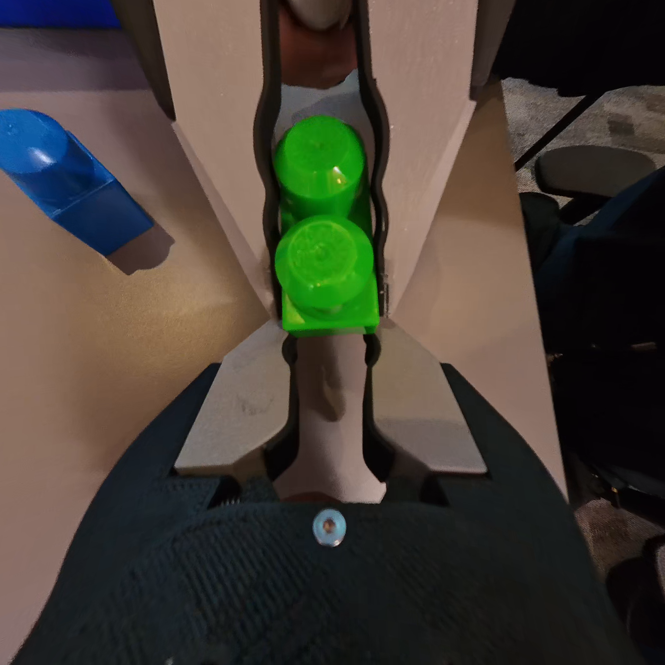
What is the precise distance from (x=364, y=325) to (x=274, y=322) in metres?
0.041

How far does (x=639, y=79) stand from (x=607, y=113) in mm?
1883

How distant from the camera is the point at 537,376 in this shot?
0.612ft

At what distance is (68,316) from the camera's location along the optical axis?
14.4 centimetres

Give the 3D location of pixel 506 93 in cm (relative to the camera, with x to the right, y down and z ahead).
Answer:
(81.0, -111.1, 129.8)

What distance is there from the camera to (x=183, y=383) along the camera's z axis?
148 millimetres

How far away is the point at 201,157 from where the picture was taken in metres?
0.076

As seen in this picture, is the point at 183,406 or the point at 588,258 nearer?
the point at 183,406

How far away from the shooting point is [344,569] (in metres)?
0.045

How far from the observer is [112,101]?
168mm

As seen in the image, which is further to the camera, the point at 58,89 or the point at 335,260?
the point at 58,89

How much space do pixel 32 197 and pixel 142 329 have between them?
6.8 centimetres

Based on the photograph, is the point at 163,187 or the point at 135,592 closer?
the point at 135,592

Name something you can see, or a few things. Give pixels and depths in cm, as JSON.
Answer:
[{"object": "table", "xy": [108, 324], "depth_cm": 14.7}, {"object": "blue block", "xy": [72, 187], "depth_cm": 11.4}, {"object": "green block", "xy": [325, 251], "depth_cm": 7.5}]

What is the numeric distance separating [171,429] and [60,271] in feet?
0.455

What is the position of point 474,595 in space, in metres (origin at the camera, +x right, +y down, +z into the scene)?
(0.021, 0.040, 0.042)

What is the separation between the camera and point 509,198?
0.689 feet

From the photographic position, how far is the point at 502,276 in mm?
196
